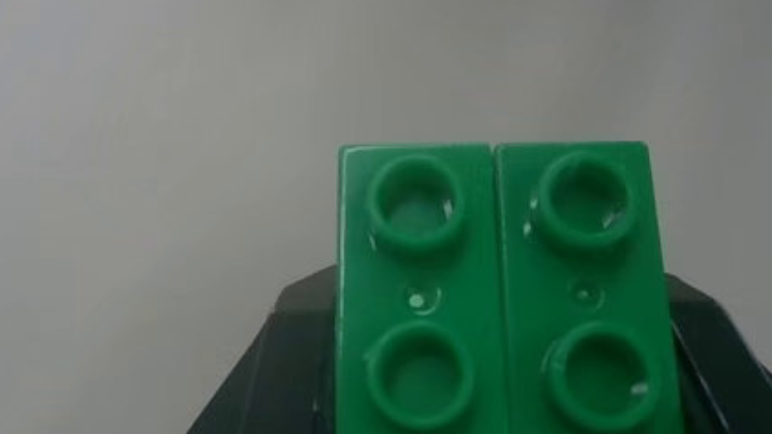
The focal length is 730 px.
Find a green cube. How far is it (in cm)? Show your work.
Location: (421, 403)
Edge pixels: (337, 309), (500, 306)
Apparent size = √((500 - 337)² + (309 - 306)²) = 163 px
True size ≈ 1.6 cm
Depth = focal length · true size / apparent size = 730 · 1.6 / 163 = 7.2 cm
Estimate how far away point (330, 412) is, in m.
0.07
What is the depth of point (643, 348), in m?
0.07
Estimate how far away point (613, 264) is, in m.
0.07
